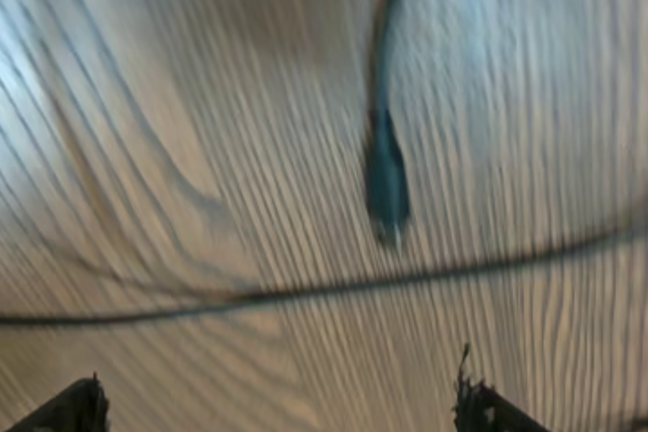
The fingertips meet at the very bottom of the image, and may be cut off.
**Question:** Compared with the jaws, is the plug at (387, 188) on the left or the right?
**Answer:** right

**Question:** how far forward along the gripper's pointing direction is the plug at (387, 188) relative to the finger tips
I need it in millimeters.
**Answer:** 109 mm

